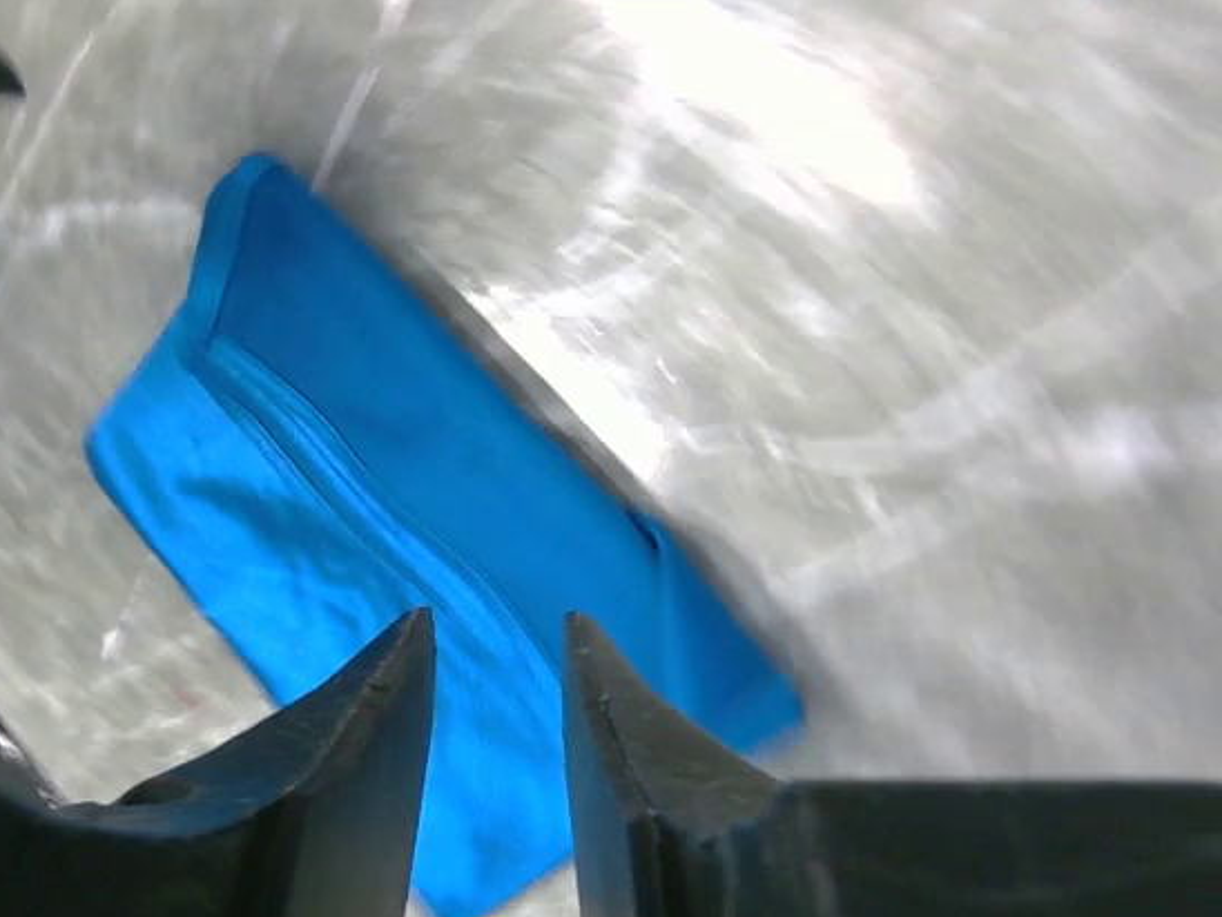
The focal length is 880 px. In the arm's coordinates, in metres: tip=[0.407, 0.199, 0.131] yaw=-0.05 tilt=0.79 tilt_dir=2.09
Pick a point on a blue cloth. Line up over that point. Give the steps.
Blue cloth: at (308, 447)
Spot straight below the gripper: (709, 508)
Error right in the picture ~ -0.142 m
Error up in the picture ~ 0.008 m
Picture right, in the arm's axes = (cos(yaw), sin(yaw)) = (cos(-0.05), sin(-0.05)) = (0.999, -0.050)
Picture up, in the arm's axes = (-sin(yaw), cos(yaw)) = (0.050, 0.999)
Move = error right * picture right + error up * picture up = -0.142 * (0.999, -0.050) + 0.008 * (0.050, 0.999) = (-0.141, 0.015) m
New position = tip + move = (0.407, 0.199) + (-0.141, 0.015) = (0.266, 0.214) m
Distance to move = sqrt((-0.141)**2 + 0.015**2) = 0.142 m
Lined up before the move (within 0.02 m)? 0.142 >= 0.02, so no
